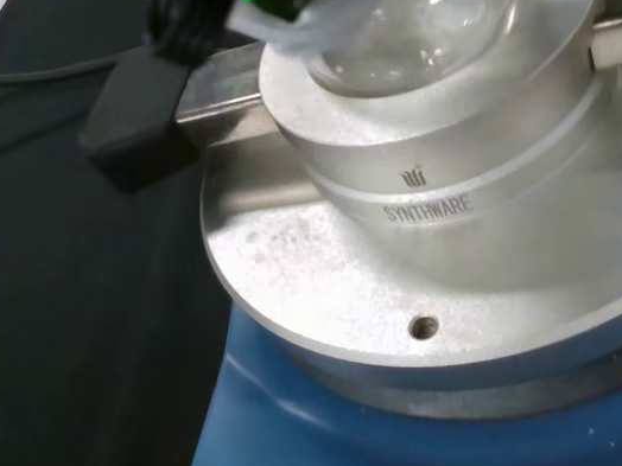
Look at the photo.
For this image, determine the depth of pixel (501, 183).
around 151 mm
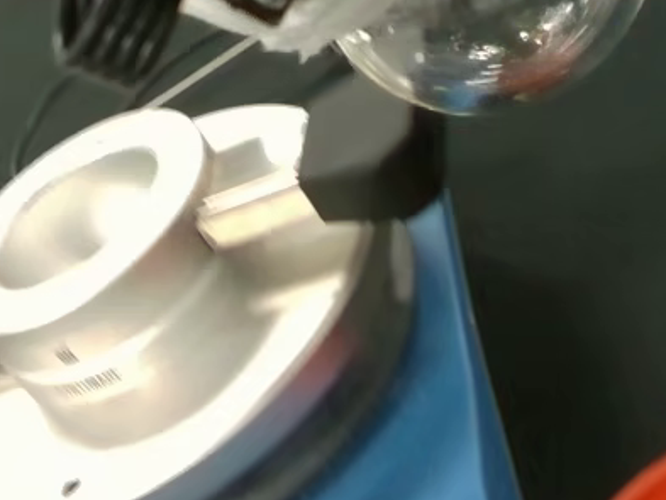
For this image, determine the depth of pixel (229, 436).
around 227 mm
